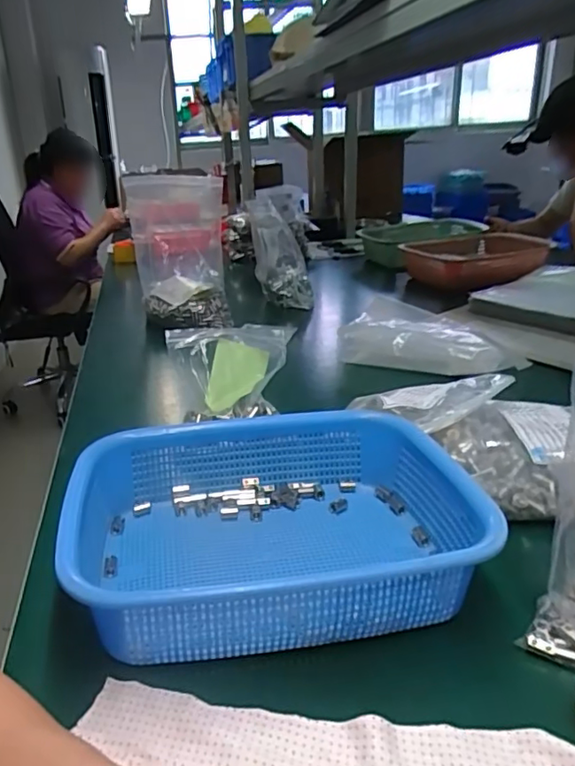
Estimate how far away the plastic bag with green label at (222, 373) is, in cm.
64.4
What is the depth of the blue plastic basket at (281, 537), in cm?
41.3
